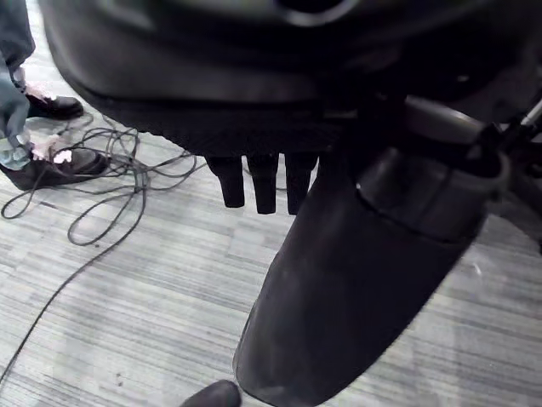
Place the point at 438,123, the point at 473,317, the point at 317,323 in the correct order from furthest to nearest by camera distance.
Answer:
the point at 473,317
the point at 317,323
the point at 438,123

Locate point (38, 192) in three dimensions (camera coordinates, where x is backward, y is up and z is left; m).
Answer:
(-0.843, 0.035, 0.729)

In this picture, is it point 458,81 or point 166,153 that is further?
point 166,153

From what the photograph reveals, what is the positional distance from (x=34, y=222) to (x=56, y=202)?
0.080 metres

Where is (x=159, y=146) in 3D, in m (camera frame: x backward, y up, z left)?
(-0.933, 0.197, 0.390)

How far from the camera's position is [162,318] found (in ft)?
1.925

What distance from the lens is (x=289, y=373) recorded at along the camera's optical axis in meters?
0.089

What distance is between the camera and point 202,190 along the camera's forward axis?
0.813 m

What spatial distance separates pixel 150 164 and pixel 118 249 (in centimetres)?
30.7

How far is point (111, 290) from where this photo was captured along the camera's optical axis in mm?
641

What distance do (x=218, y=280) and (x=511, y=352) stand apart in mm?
719

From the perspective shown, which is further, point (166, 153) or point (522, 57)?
point (166, 153)

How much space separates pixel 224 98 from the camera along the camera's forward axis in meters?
0.060

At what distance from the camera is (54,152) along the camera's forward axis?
2.794ft

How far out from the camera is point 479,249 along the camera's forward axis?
2.399 ft

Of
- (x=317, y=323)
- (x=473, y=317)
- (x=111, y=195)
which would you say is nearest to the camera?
(x=317, y=323)

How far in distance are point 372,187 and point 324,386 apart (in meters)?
0.071

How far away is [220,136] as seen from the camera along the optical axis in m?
0.073

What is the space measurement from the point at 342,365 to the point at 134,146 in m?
1.019

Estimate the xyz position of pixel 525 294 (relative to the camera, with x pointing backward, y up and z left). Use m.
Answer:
(-0.649, -0.245, -0.689)

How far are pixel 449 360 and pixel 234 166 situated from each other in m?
0.698

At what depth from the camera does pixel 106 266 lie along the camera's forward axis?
67.5 centimetres

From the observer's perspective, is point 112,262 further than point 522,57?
Yes
